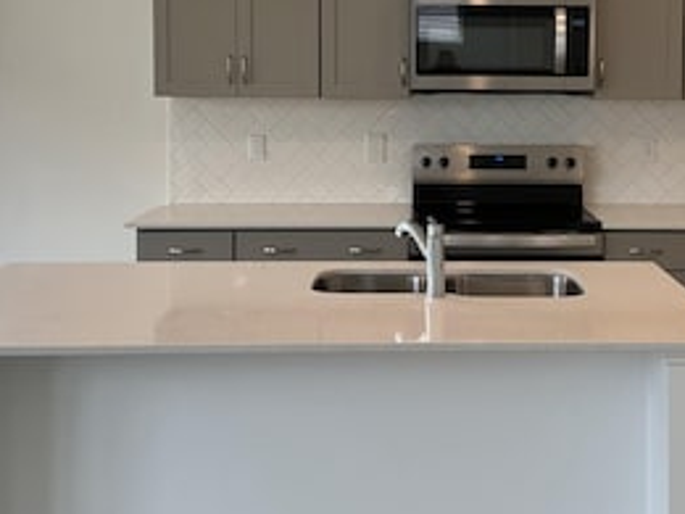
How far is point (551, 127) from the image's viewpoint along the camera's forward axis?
472 cm

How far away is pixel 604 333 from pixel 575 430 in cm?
33

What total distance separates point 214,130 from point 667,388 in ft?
9.57

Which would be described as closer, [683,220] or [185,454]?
[185,454]

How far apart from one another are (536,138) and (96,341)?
2.81m

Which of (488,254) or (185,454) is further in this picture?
(488,254)

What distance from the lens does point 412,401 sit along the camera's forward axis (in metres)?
2.59

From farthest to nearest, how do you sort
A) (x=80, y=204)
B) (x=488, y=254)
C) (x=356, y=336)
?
(x=80, y=204) → (x=488, y=254) → (x=356, y=336)

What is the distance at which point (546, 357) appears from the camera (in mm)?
2527

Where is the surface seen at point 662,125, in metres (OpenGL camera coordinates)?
(1.43, 0.58, -4.68)

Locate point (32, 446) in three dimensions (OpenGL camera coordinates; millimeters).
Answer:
(-708, -429, -2675)

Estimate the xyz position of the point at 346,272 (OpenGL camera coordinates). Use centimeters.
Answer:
(2, -4, -311)

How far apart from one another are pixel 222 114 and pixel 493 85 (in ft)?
4.07

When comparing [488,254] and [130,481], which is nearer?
[130,481]

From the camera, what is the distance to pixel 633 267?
3114 mm

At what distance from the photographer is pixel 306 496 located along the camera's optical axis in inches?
104

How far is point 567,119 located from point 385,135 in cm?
82

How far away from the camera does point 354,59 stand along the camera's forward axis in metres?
4.47

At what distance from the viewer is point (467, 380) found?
2.57m

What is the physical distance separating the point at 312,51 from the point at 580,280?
1.96m

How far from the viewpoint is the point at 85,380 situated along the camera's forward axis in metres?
2.65

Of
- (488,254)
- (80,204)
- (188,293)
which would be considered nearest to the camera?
(188,293)

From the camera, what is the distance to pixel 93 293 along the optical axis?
112 inches
